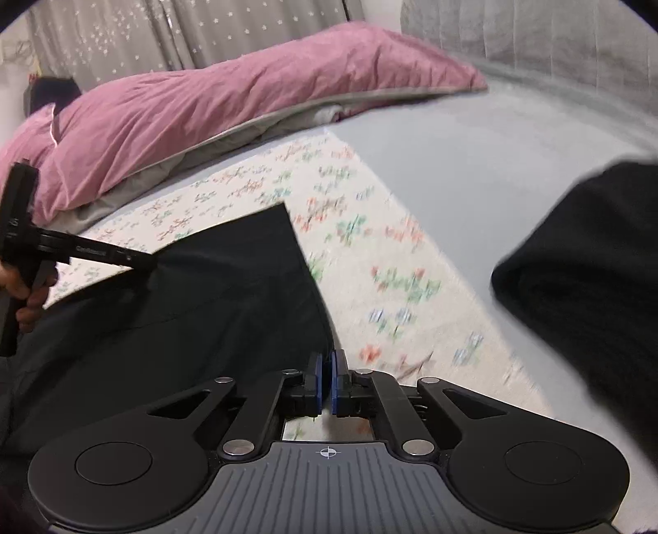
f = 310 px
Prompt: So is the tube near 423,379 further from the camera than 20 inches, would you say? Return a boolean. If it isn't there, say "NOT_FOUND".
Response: NOT_FOUND

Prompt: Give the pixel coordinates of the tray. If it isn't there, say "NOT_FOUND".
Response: NOT_FOUND

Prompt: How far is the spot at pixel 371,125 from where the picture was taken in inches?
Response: 17.9

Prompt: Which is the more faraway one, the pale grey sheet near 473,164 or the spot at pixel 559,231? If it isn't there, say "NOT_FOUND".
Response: pale grey sheet near 473,164

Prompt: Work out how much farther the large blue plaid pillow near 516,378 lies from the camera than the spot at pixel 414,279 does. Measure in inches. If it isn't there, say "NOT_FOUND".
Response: NOT_FOUND

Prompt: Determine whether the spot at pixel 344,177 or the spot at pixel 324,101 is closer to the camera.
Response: spot at pixel 344,177

